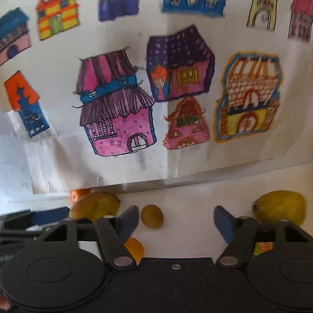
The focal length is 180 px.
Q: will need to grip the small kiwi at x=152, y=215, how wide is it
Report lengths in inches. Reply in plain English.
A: The estimated width of the small kiwi at x=152, y=215 is 1.2 inches.
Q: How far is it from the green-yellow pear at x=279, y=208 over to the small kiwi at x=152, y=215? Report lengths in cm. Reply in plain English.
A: Between the green-yellow pear at x=279, y=208 and the small kiwi at x=152, y=215, the distance is 14.6 centimetres.
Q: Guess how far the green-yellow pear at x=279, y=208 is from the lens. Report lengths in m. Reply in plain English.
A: The green-yellow pear at x=279, y=208 lies at roughly 0.173 metres from the camera.
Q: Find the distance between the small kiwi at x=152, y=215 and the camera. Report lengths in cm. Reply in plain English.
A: In this image, the depth of the small kiwi at x=152, y=215 is roughly 20.3 centimetres.
